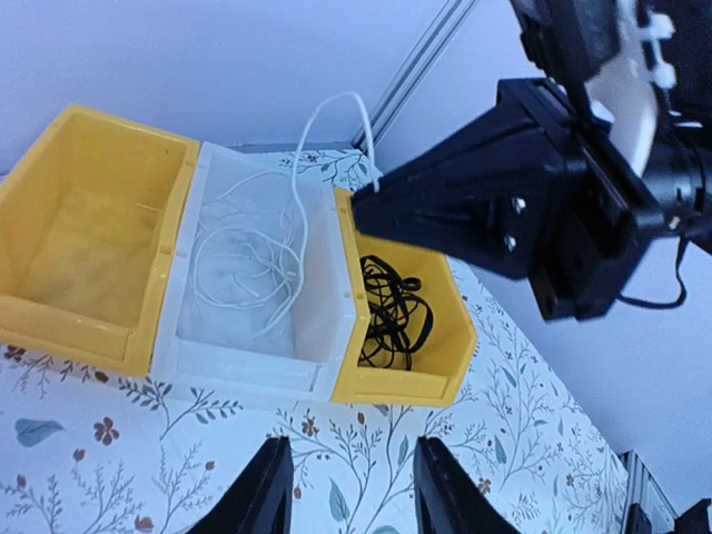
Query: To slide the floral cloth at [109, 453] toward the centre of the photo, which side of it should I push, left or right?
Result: left
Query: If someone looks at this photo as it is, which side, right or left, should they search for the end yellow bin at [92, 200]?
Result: left
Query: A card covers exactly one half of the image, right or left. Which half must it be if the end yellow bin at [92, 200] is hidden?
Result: left
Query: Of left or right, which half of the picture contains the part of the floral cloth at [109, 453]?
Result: left
